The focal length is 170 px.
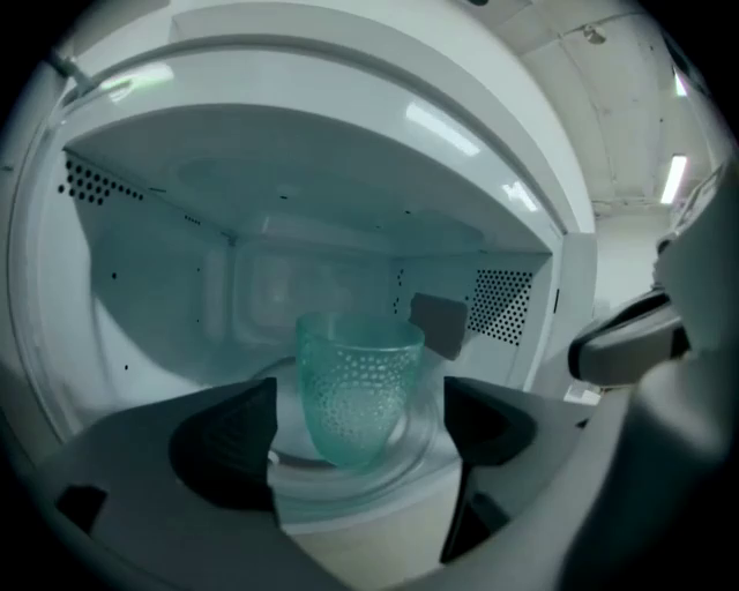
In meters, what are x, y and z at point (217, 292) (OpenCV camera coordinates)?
(-0.229, -0.004, 0.214)

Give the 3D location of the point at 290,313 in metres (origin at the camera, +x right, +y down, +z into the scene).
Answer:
(-0.137, 0.031, 0.284)

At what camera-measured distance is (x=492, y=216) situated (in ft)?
0.279

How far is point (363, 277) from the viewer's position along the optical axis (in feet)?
1.081

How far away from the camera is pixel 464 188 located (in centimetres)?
6.7

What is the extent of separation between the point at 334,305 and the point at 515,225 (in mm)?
282

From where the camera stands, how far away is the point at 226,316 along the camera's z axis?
0.771 ft

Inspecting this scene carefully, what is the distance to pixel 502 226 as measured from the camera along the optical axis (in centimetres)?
9.3

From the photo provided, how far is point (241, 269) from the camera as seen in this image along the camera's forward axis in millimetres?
245

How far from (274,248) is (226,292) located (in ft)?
0.345

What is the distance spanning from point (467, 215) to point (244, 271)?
306 millimetres

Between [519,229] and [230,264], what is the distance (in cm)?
35.1

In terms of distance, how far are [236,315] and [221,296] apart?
0.141ft

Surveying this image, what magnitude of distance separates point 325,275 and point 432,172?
0.858 feet

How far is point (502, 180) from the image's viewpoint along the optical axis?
0.219 ft

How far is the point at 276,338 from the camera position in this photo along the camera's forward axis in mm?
273

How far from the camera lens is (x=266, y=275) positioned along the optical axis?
0.861 feet

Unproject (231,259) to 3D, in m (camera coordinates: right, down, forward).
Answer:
(-0.221, -0.058, 0.234)
